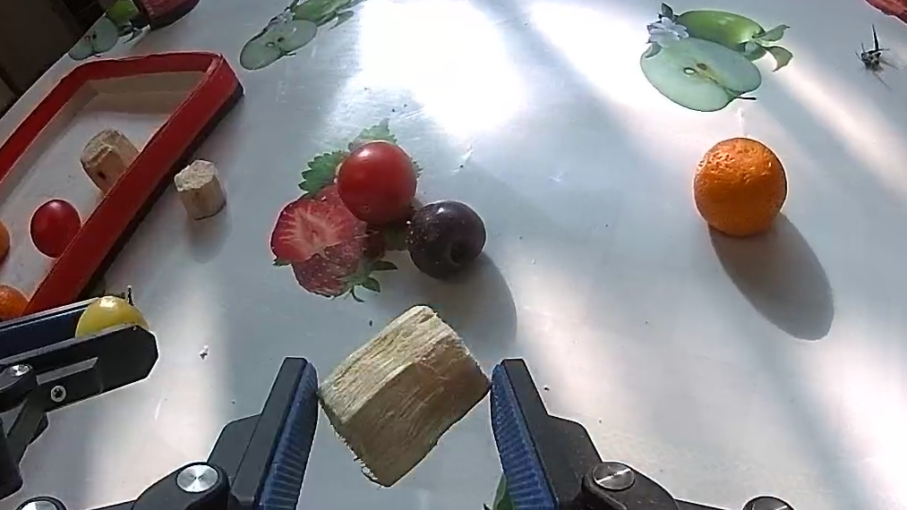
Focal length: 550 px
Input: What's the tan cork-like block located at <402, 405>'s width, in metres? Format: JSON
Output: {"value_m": 0.034}
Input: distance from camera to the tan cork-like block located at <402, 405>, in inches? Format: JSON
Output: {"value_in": 4.5}
